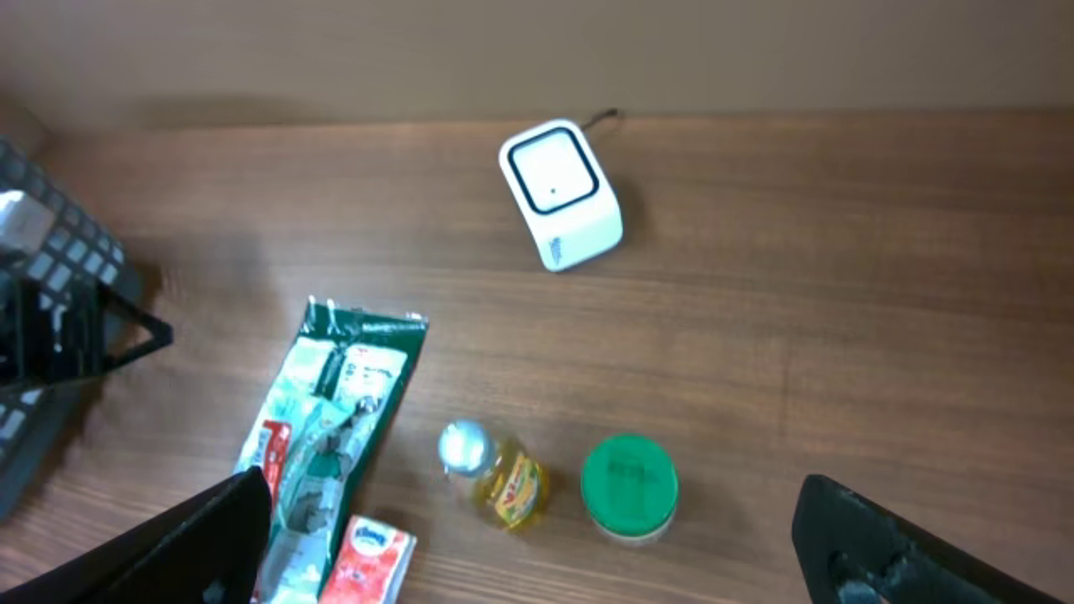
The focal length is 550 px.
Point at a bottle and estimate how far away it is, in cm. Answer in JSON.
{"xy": [497, 477], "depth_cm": 34.7}
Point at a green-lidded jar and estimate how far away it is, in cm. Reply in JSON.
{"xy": [628, 470], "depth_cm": 37.4}
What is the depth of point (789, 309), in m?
0.502
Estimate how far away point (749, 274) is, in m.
0.528
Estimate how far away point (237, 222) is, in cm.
69.7
